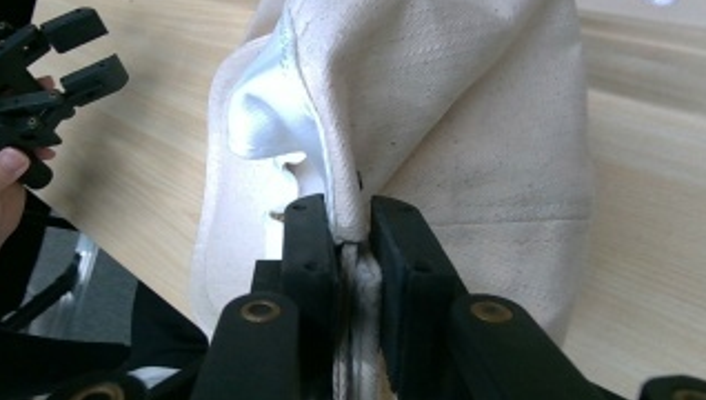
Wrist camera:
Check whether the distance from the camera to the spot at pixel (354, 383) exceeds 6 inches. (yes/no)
no
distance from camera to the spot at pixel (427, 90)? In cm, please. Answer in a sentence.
In camera coordinates, the spot at pixel (427, 90) has a depth of 12.8 centimetres.
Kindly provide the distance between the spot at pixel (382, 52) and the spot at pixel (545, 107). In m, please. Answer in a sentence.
A string stretched from the spot at pixel (382, 52) to the spot at pixel (545, 107) would measure 0.068 metres.
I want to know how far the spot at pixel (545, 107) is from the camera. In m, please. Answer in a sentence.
In this image, the depth of the spot at pixel (545, 107) is roughly 0.160 metres.
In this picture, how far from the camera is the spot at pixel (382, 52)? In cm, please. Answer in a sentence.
In this image, the depth of the spot at pixel (382, 52) is roughly 11.8 centimetres.
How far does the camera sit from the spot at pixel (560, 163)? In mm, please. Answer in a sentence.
From the viewpoint of this photo, the spot at pixel (560, 163) is 162 millimetres away.
